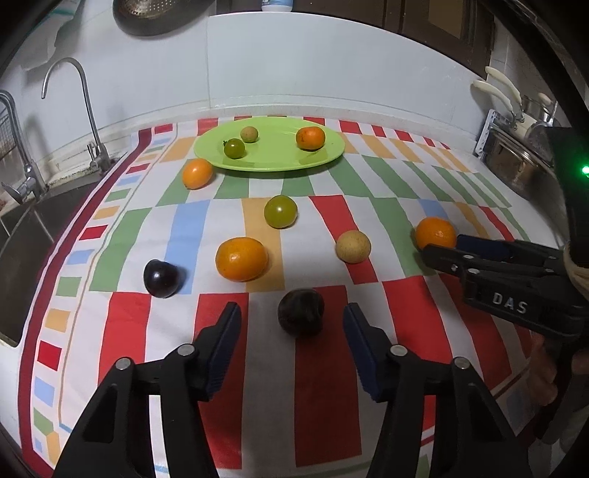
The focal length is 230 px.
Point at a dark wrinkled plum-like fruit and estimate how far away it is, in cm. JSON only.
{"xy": [300, 312], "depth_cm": 12.1}
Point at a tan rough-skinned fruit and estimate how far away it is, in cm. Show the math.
Pixel: (353, 246)
Edge pixels: (353, 229), (353, 264)
Apparent size = 264 - 229 = 35 px
Physical size: about 2.6 cm
Distance = focal length * physical size / apparent size = 230 * 2.6 / 35 = 17.1 cm
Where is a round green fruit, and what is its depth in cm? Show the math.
Pixel: (280, 211)
Edge pixels: (278, 195), (283, 229)
Apparent size = sqrt((283 - 278)^2 + (229 - 195)^2) = 34 px
Physical size: about 2.9 cm
Distance = focal length * physical size / apparent size = 230 * 2.9 / 34 = 19.6 cm
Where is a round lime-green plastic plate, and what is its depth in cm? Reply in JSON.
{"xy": [272, 158], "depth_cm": 28.1}
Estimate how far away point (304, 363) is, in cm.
12.2
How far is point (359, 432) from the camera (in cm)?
9.2
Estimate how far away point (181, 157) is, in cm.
29.3
